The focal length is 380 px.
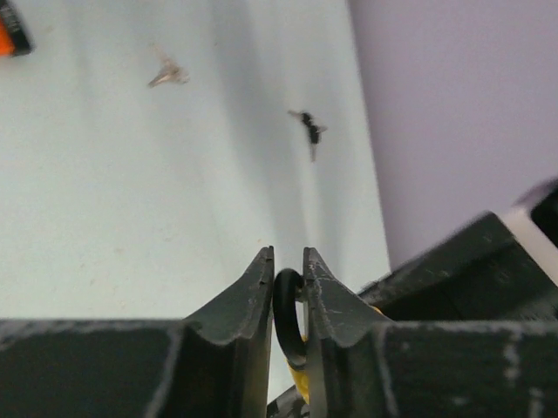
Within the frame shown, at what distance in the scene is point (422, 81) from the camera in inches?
29.34

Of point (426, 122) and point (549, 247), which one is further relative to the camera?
point (426, 122)

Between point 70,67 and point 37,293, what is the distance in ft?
0.681

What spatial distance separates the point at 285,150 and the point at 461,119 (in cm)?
37.4

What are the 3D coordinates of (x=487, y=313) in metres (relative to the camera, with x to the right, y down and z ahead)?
(0.113, 0.057, 0.198)

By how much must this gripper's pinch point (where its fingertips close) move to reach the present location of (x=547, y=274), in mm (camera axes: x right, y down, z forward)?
(141, 16, 46)

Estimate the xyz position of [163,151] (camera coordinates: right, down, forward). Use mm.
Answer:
(-128, -64, 420)

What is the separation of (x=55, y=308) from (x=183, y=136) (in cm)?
22.1

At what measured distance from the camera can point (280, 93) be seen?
1.893 ft

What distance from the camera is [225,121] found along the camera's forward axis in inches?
19.29

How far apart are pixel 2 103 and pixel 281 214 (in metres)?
0.345

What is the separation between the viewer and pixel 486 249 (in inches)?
7.84

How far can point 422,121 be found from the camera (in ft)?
2.478

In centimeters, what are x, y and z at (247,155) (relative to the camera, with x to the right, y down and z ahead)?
(-4.3, -7.3, 51.2)

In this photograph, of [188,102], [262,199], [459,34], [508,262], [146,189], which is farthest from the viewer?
[459,34]

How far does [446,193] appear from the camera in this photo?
74.2cm

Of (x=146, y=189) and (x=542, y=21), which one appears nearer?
(x=146, y=189)

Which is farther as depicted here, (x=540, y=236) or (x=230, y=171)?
(x=230, y=171)

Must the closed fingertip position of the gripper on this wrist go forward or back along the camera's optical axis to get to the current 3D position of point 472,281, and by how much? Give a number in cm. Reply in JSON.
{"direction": "forward", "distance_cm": 5.6}

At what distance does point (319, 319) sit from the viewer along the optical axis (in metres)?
0.079

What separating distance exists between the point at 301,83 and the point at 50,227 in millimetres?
436

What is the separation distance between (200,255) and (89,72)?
0.221 m

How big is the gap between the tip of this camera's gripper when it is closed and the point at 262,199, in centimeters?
37.9

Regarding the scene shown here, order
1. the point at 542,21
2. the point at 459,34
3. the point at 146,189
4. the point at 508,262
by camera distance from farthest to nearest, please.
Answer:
the point at 459,34 → the point at 542,21 → the point at 146,189 → the point at 508,262

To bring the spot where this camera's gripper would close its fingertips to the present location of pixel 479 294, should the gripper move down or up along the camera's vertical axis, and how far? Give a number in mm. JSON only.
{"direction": "down", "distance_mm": 28}

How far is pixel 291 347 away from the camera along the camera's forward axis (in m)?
0.124

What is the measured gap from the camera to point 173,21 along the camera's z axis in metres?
0.445
